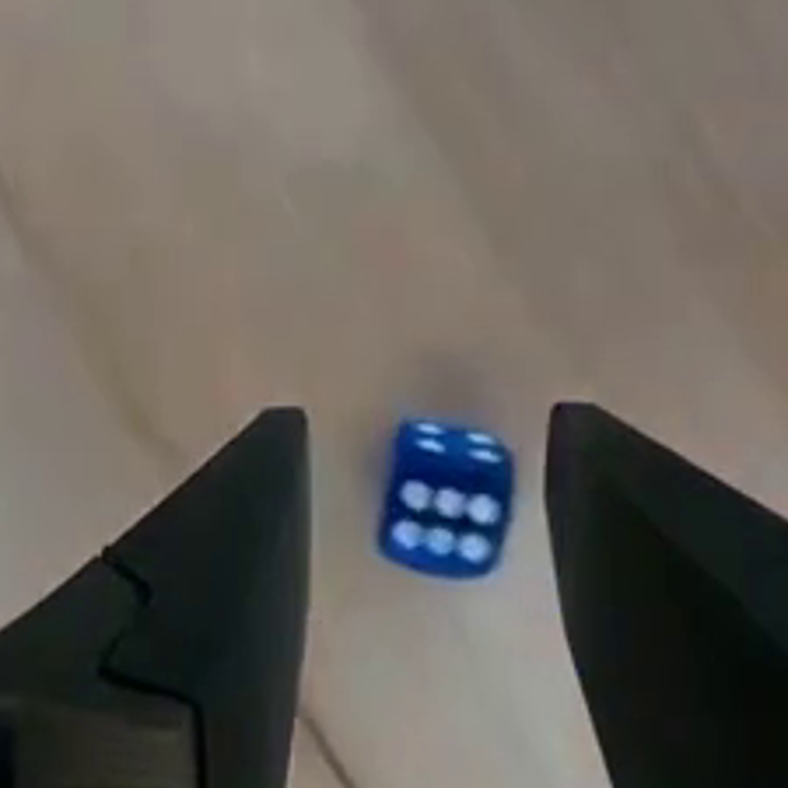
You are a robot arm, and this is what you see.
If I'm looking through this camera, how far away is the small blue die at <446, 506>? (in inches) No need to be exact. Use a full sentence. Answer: Relative to the camera, the small blue die at <446, 506> sits at a depth of 5 inches.
